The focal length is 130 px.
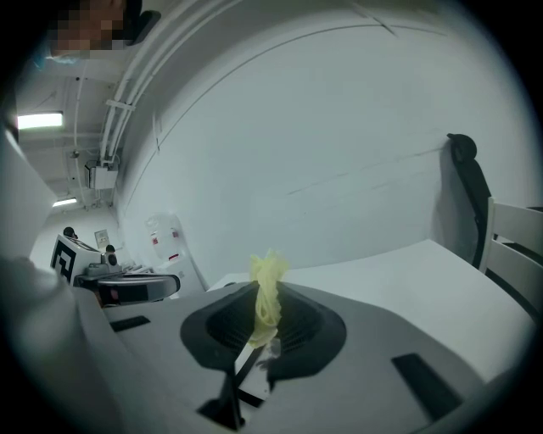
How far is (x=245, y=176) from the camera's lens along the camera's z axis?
2.495 feet

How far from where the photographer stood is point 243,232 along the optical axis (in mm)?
841

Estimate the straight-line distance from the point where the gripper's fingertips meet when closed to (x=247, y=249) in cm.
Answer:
78.2

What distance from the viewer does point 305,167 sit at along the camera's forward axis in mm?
627

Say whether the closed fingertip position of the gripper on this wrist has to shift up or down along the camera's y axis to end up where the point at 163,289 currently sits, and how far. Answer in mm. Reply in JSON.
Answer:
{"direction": "down", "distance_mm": 40}

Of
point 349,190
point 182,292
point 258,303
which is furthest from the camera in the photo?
point 182,292

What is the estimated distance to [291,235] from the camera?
721 millimetres

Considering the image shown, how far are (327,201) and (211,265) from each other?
105.4cm

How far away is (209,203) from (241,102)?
0.754m

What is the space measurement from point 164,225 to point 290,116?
1.366m

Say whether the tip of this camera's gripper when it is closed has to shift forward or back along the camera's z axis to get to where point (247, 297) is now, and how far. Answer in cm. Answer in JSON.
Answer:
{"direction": "back", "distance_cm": 2.2}

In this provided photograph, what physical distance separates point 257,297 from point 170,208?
1503 millimetres

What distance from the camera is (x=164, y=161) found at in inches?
42.75

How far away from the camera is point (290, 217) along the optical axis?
0.705 meters

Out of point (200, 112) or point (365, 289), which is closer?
point (365, 289)

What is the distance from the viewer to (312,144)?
0.591 m

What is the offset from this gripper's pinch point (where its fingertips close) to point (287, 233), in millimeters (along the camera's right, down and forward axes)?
(101, 43, 622)

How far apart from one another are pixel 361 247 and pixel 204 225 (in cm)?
109.3

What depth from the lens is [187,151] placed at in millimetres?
915

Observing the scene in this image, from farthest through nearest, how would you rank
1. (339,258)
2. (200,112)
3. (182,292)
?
(182,292)
(200,112)
(339,258)

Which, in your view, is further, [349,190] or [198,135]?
[198,135]

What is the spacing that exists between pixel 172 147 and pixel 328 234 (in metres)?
1.541

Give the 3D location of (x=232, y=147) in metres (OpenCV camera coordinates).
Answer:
(-0.252, -0.451, 0.759)

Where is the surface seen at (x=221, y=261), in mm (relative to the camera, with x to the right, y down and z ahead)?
(-398, 363, 976)

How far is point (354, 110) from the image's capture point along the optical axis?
471 mm

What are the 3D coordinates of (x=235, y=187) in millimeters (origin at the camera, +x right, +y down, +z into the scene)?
(-228, -189, 800)

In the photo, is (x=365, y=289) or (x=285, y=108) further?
(x=285, y=108)
